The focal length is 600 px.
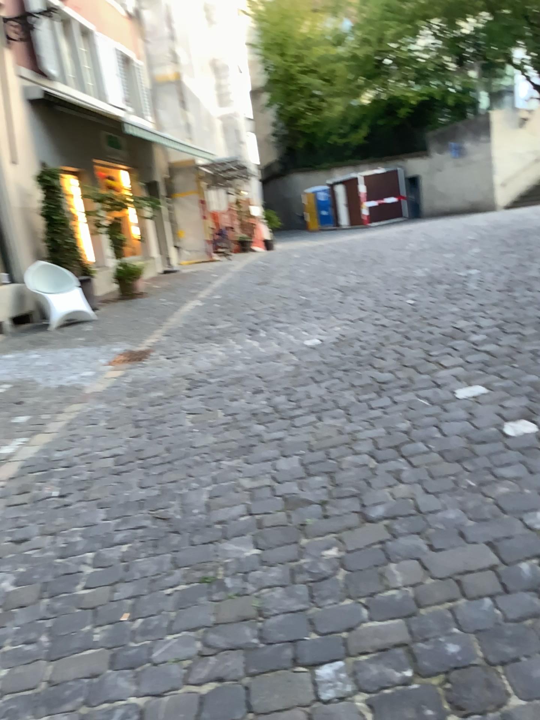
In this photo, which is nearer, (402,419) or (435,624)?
(435,624)

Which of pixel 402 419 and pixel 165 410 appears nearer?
pixel 402 419

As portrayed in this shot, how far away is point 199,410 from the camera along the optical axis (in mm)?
3838

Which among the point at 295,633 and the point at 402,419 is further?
the point at 402,419

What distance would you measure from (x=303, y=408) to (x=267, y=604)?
1.66m

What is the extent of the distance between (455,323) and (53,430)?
9.81 ft

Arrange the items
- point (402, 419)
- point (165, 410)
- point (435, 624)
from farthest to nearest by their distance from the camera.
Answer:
point (165, 410) → point (402, 419) → point (435, 624)

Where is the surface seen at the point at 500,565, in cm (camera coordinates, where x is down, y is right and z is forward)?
(66, 71, 184)

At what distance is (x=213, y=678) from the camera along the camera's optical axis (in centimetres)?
167

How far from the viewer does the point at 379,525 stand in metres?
2.19

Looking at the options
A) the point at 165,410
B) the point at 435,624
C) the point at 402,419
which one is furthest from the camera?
the point at 165,410

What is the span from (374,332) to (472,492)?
262cm

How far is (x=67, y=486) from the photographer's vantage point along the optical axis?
313cm

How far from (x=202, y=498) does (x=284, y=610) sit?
906mm

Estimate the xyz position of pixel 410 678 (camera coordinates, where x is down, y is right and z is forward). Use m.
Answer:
(0.84, 0.36, 1.53)

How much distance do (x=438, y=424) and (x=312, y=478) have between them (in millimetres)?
707

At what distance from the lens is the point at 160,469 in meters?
3.09

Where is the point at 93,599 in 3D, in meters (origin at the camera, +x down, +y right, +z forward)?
(0.89, -0.63, 2.15)

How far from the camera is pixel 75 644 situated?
6.35ft

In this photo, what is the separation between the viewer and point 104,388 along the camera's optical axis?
15.7 ft

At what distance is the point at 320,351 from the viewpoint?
15.0 ft

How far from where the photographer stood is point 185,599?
6.66 feet

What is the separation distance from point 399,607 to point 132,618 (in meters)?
0.88
